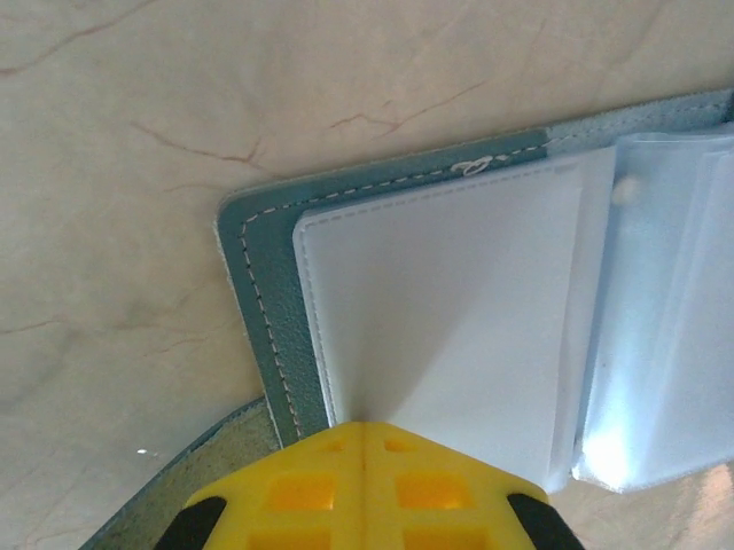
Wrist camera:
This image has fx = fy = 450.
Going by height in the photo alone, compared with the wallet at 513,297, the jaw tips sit lower.
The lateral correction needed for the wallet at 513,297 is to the right.
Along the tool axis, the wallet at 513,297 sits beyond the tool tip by 10 mm.
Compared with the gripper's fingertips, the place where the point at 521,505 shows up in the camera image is lower.
